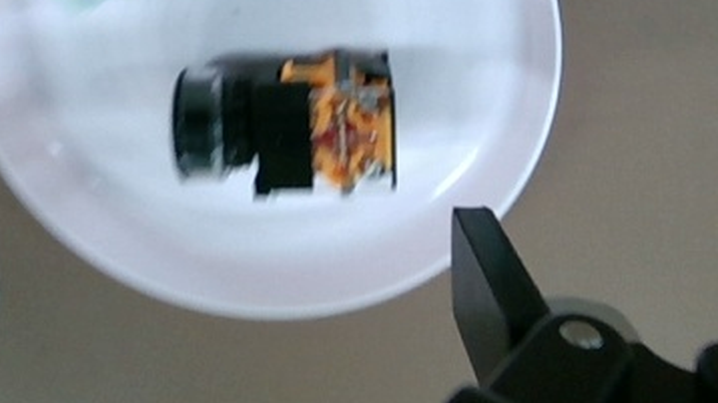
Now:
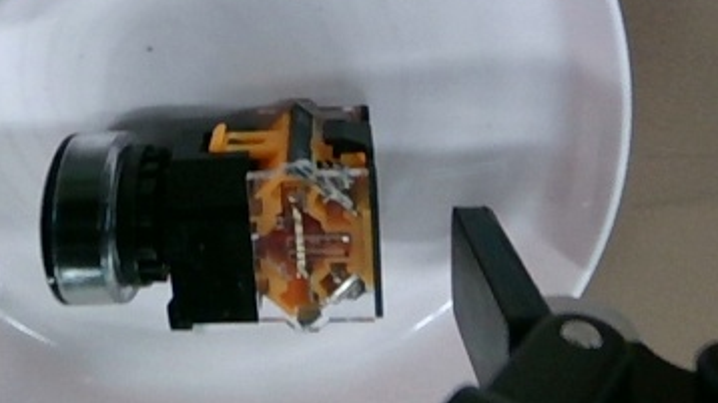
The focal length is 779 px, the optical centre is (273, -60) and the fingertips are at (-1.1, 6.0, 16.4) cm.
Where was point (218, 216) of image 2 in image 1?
[290, 118]
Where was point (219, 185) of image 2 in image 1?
[289, 103]
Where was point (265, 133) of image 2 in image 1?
[319, 65]
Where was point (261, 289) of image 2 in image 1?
[316, 168]
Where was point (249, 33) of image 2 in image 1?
[307, 0]
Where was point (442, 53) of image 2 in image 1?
[438, 16]
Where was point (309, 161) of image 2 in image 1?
[349, 85]
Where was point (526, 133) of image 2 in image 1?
[493, 69]
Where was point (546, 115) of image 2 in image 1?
[506, 58]
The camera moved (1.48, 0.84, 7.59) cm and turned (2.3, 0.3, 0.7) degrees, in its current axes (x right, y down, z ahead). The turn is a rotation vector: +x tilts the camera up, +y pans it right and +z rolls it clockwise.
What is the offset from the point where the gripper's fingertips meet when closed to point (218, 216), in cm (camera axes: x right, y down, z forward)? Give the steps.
In image 1: (290, 118)
Lens distortion: small
Without the rotation = (290, 118) rotated by (-2.3, -0.3, -0.7) degrees = (288, 151)
Shift in x = 288 - 218 = 70 px
Pixels from centre = 288 - 273 = 15 px
Depth = (focal length * move right - pixels from centre * move ahead) / shift = (779 * 1.48 - 15 * 7.59) / 70 = (1152.92 - 113.85) / 70 = 1039.07 / 70 = 14.8 cm
Right of the camera = (x - centre x) * depth / focal length = (218 - 273) * 14.8 / 779 = -1.0 cm
Down from the camera = (y - centre y) * depth / focal length = (216 - (-60)) * 14.8 / 779 = 5.2 cm
Offset = (right, down, depth) - fingertips = (-1.0, 5.2, 14.8) - (-1.1, 6.0, 16.4) = (0.1, -0.8, -1.6) cm
Between the fingers? yes
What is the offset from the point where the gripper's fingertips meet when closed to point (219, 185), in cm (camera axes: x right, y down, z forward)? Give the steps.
In image 1: (289, 103)
Lens distortion: small
Without the rotation = (289, 103) rotated by (-2.3, -0.3, -0.7) degrees = (287, 136)
Shift in x = 287 - 219 = 68 px
Pixels from centre = 287 - 273 = 14 px
Depth = (focal length * move right - pixels from centre * move ahead) / shift = (779 * 1.48 - 14 * 7.59) / 68 = (1152.92 - 106.26) / 68 = 1046.66 / 68 = 15.4 cm
Right of the camera = (x - centre x) * depth / focal length = (219 - 273) * 15.4 / 779 = -1.1 cm
Down from the camera = (y - centre y) * depth / focal length = (185 - (-60)) * 15.4 / 779 = 4.8 cm
Offset = (right, down, depth) - fingertips = (-1.1, 4.8, 15.4) - (-1.1, 6.0, 16.4) = (0.0, -1.2, -1.0) cm
Between the fingers? maybe
